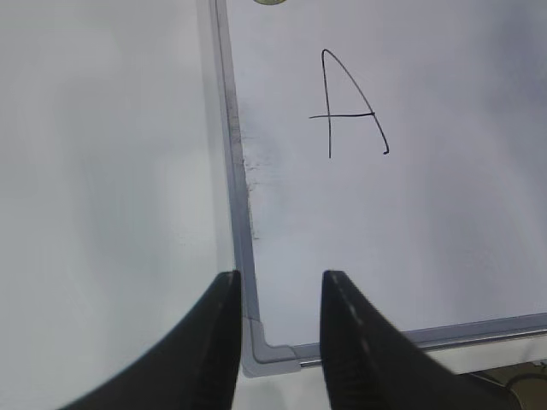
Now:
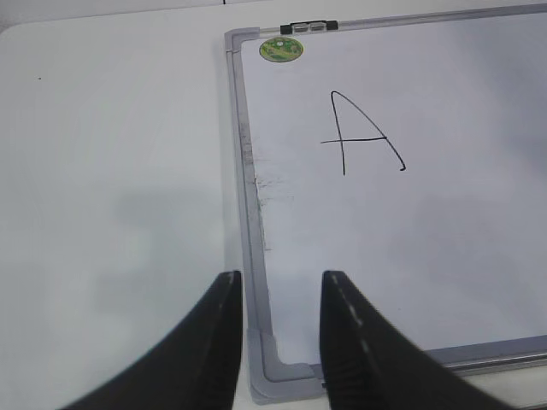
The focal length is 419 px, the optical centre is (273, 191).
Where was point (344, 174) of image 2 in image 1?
[330, 157]
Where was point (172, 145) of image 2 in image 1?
[156, 115]
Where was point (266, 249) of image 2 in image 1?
[254, 238]
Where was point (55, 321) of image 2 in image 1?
[68, 305]
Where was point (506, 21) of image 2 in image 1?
out of view
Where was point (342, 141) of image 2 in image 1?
[330, 116]
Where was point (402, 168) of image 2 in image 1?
[386, 151]
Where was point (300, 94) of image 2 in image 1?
[289, 52]
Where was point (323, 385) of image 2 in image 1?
[302, 365]
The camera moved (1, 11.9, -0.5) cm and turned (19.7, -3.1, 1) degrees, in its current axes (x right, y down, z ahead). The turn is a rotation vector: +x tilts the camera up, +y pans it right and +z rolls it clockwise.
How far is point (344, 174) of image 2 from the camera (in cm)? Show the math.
Same point in image 1: (330, 157)
Lens distortion: small
Without the rotation = (330, 157) rotated by (-19.7, 3.1, -1) degrees = (356, 303)
Disparity in y = 303 - 174 = 129 px
Pixels from centre = 303 - 191 = 112 px
Depth = (focal length * move down - pixels from centre * move ahead) / disparity = (419 * 11.9 - 112 * (-0.5)) / 129 = (4986.1 - (-56)) / 129 = 5042.1 / 129 = 39.1 cm
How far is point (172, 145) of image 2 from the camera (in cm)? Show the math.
Same point in image 1: (156, 115)
Lens distortion: small
Without the rotation = (156, 115) rotated by (-19.7, 3.1, -1) degrees = (180, 262)
Disparity in y = 262 - 145 = 117 px
Pixels from centre = 262 - 191 = 71 px
Depth = (focal length * move down - pixels from centre * move ahead) / disparity = (419 * 11.9 - 71 * (-0.5)) / 117 = (4986.1 - (-35.5)) / 117 = 5021.6 / 117 = 42.9 cm
